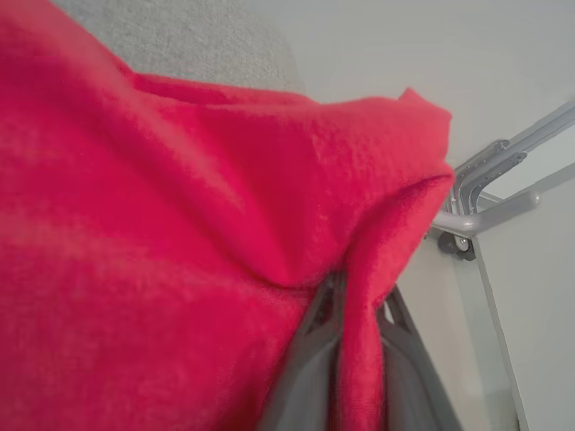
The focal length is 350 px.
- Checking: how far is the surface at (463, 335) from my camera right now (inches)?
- around 26.8 in
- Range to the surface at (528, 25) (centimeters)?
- around 50.0 cm
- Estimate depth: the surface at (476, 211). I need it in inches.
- around 31.5 in
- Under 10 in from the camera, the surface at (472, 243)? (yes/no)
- no
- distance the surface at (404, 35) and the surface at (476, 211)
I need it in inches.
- around 18.2 in
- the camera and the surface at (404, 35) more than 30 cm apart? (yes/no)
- yes
